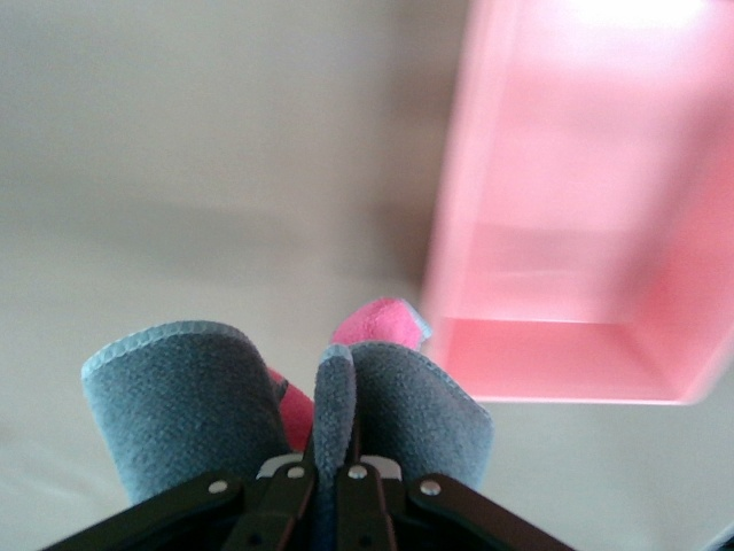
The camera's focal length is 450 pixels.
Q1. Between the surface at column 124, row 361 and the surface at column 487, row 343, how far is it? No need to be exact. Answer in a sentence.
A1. The 3D distance between the surface at column 487, row 343 and the surface at column 124, row 361 comes to 14 inches.

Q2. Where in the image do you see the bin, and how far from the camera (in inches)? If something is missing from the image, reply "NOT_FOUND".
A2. column 574, row 242, 16 inches

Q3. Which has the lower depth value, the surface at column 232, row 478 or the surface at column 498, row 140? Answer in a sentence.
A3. For the surface at column 232, row 478 versus the surface at column 498, row 140, closer to the camera is the surface at column 232, row 478.

